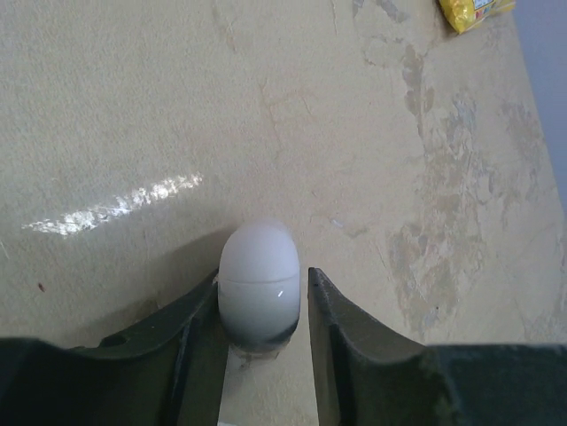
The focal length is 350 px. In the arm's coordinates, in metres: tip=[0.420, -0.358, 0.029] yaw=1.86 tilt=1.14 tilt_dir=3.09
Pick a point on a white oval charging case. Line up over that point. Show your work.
White oval charging case: at (259, 280)
Spot straight below the gripper: (251, 273)
Error right in the picture ≈ -0.024 m (measured in the arm's xy plane; from this camera angle, the point appears right of the landing spot)
Error up in the picture ≈ -0.002 m
Picture right, in the arm's axes = (cos(yaw), sin(yaw)) = (cos(1.86), sin(1.86)) = (-0.285, 0.958)
Picture up, in the arm's axes = (-sin(yaw), cos(yaw)) = (-0.958, -0.285)
Move = error right × picture right + error up × picture up = -0.024 × (-0.285, 0.958) + (-0.002) × (-0.958, -0.285) = (0.009, -0.022) m
Goal = tip + move = (0.420, -0.358) + (0.009, -0.022) = (0.429, -0.380) m
Distance to move = √(0.009² + (-0.022)²) = 0.024 m
Lined up to begin with (within 0.02 m)? 0.024 ≥ 0.02, so no
